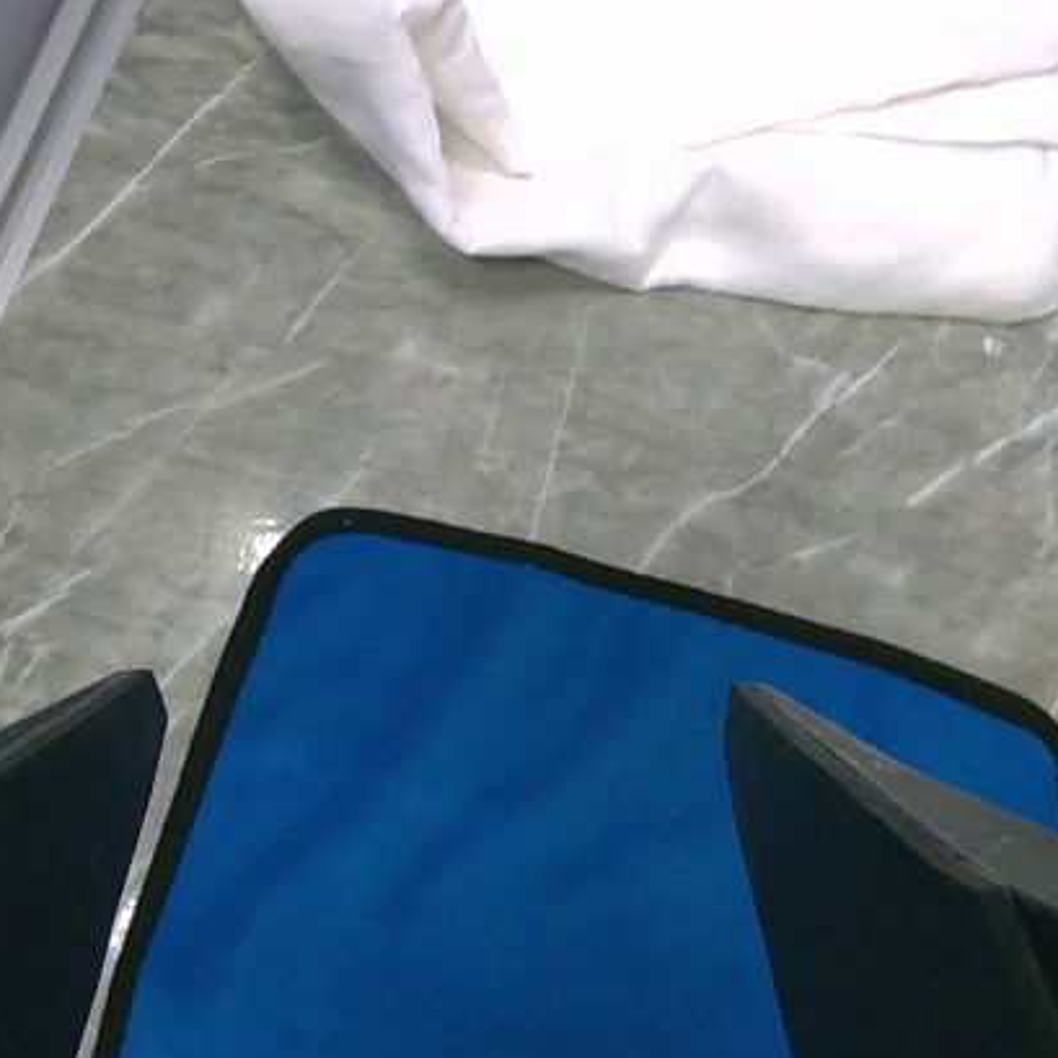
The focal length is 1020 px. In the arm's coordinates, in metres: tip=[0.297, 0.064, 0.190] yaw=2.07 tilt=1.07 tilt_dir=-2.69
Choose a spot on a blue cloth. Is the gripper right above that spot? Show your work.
Blue cloth: pixel (459, 955)
Where the gripper would land: (423, 740)
Offset right in the image ≈ 0.012 m
Offset up in the image ≈ -0.066 m
Image right, in the arm's axes = (cos(yaw), sin(yaw)) = (cos(2.07), sin(2.07)) = (-0.479, 0.878)
Image up, in the arm's axes = (-sin(yaw), cos(yaw)) = (-0.878, -0.479)
Move = offset right × image right + offset up × image up = 0.012 × (-0.479, 0.878) + (-0.066) × (-0.878, -0.479) = (0.052, 0.042) m
New position = tip + move = (0.297, 0.064) + (0.052, 0.042) = (0.349, 0.106) m
Length of the move = √(0.052² + 0.042²) = 0.067 m
Lined up (within 0.02 m)? 0.067 ≥ 0.02, so no
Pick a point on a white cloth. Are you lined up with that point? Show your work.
White cloth: pixel (826, 128)
Where the gripper would land: (423, 740)
Offset right in the image ≈ 0.135 m
Offset up in the image ≈ 0.209 m
Image right, in the arm's axes = (cos(yaw), sin(yaw)) = (cos(2.07), sin(2.07)) = (-0.479, 0.878)
Image up, in the arm's axes = (-sin(yaw), cos(yaw)) = (-0.878, -0.479)
Move = offset right × image right + offset up × image up = 0.135 × (-0.479, 0.878) + 0.209 × (-0.878, -0.479) = (-0.248, 0.018) m
New position = tip + move = (0.297, 0.064) + (-0.248, 0.018) = (0.049, 0.082) m
Length of the move = √((-0.248)² + 0.018²) = 0.249 m
Lined up (within 0.02 m)? 0.249 ≥ 0.02, so no
